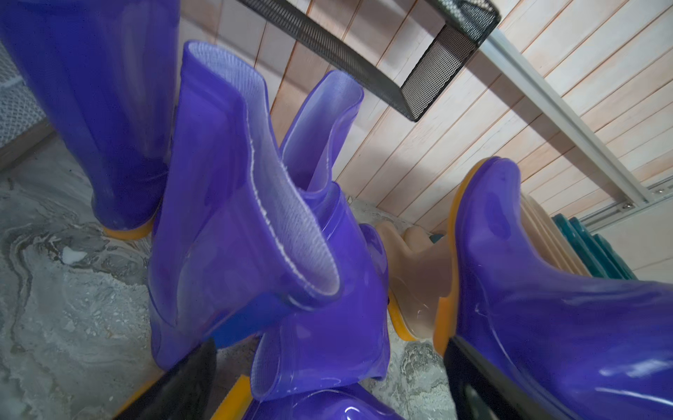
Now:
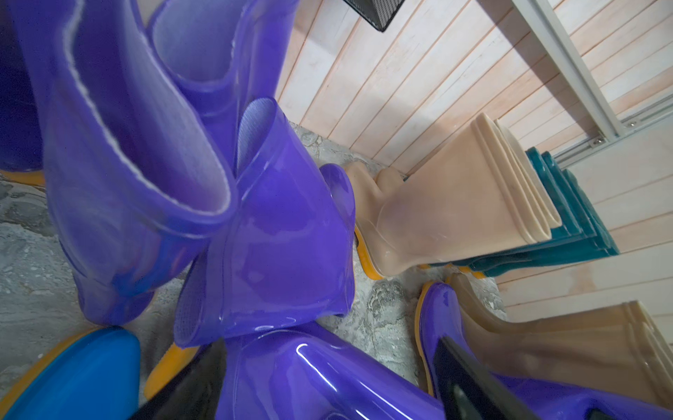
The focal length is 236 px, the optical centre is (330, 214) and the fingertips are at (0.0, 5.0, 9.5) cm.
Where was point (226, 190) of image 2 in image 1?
[336, 274]
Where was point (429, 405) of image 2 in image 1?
out of view
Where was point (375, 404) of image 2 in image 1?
out of view
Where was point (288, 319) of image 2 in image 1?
[334, 379]
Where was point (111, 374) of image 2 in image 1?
out of view
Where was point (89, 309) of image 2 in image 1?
[162, 357]
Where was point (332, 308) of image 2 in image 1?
[372, 370]
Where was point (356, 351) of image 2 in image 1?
[399, 418]
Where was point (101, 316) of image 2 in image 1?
[173, 364]
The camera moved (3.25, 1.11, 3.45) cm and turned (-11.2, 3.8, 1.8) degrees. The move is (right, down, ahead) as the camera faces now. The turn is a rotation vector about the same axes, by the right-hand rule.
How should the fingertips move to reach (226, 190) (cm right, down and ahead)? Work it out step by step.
In image 1: (336, 274)
Lens distortion: small
With the camera's turn undone = (336, 274) rotated by (11.2, -3.8, -1.8) degrees = (321, 227)
Disparity in x = 321 − 226 = 95 px
Pixels from centre = 321 − 330 = -9 px
Depth = (focal length × move right − pixels from centre × move ahead) / disparity = (236 × 3.25 − (-9) × 3.45) / 95 = (767 − (-31.05)) / 95 = 798.05 / 95 = 8.4 cm
Right of the camera = (x − centre x) × depth / focal length = (226 − 330) × 8.4 / 236 = -3.7 cm
Down from the camera = (y − centre y) × depth / focal length = (190 − 214) × 8.4 / 236 = -0.9 cm
From the fingertips = (right, down, depth) − fingertips = (-3.7, -0.9, 8.4) − (0.0, 5.0, 9.5) = (-3.7, -5.9, -1.1) cm
Between the fingers? no
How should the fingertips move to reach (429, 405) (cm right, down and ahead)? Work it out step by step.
In image 1: out of view, so can't triangulate
Depth by eye ≈ 21.2 cm
Right of the camera ≈ 8.9 cm
Down from the camera ≈ 16.1 cm
From the fingertips = (right, down, depth) − fingertips = (8.9, 16.1, 21.2) − (0.0, 5.0, 9.5) = (8.9, 11.1, 11.7) cm
Between the fingers? no
